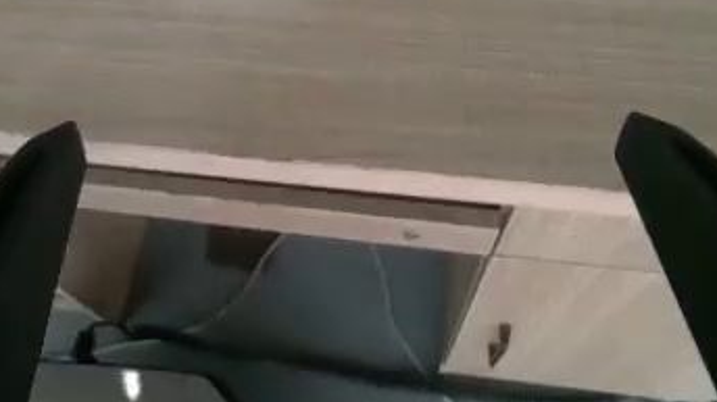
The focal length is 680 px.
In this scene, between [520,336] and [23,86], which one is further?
[520,336]

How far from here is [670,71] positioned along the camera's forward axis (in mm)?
397

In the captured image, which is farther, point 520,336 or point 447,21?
point 520,336

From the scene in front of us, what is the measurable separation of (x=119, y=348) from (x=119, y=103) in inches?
29.99

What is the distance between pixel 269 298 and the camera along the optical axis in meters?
1.078

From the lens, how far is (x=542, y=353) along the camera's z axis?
2.707 feet

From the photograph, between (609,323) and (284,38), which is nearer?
(284,38)

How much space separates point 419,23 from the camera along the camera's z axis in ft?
1.343

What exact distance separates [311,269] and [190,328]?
21.2 centimetres

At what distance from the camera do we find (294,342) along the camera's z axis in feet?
3.444

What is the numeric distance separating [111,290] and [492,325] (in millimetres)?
635

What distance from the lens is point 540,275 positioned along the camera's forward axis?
1.909 ft

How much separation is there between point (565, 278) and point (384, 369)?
52.2 centimetres

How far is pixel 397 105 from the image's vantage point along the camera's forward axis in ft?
1.266

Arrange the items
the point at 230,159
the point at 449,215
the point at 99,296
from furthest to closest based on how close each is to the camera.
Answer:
the point at 99,296 > the point at 449,215 > the point at 230,159

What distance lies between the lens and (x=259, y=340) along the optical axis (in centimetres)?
105.0

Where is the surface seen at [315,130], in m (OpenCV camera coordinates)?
(-0.024, -0.040, 0.379)

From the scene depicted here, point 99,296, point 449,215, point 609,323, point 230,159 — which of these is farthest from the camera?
point 99,296

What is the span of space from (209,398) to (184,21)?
73.5cm

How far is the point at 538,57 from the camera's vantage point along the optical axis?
400 mm

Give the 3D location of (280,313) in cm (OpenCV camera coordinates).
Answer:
(-12.4, 17.6, 106.9)

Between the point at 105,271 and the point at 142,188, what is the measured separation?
0.637 meters

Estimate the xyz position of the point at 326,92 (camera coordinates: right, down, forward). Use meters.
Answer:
(-0.019, -0.063, 0.390)
